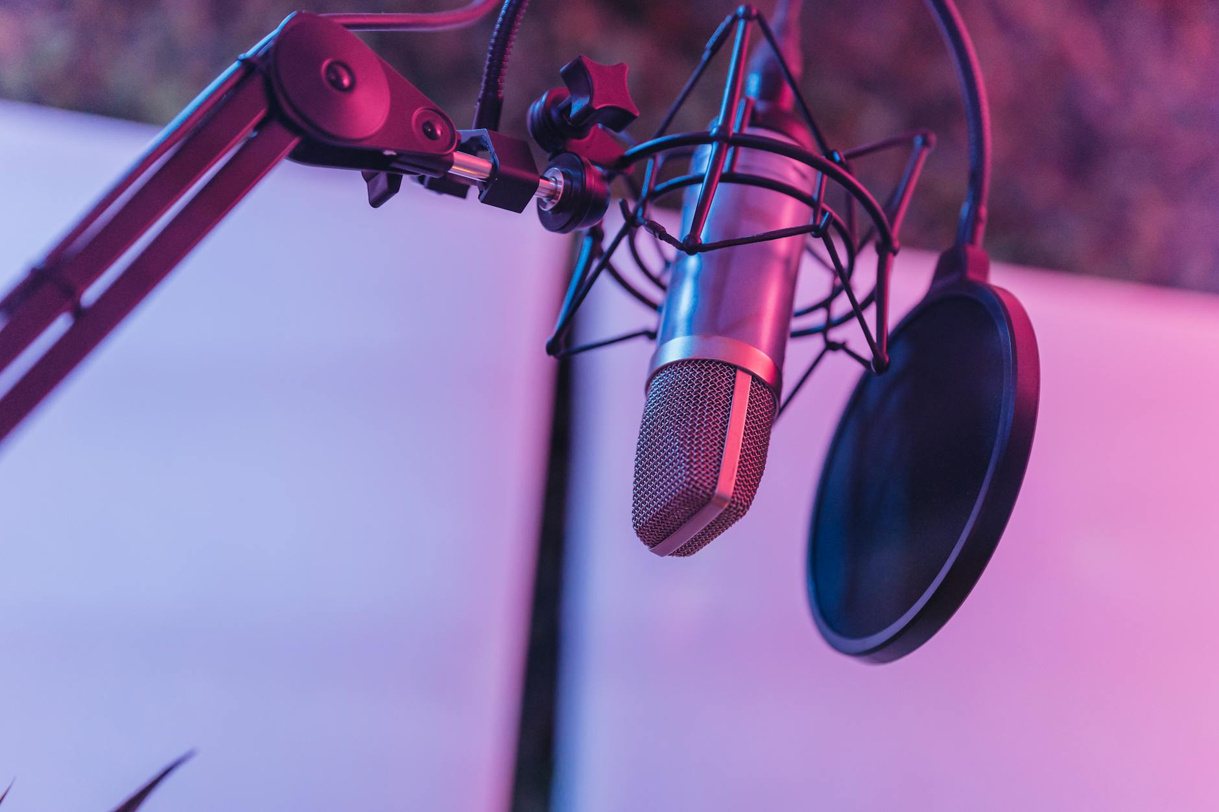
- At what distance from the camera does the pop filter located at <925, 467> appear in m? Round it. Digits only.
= 0.38
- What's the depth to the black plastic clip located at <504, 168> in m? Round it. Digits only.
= 0.34
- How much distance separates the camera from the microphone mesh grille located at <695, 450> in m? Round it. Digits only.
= 0.34
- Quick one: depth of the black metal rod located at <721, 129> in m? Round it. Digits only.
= 0.34
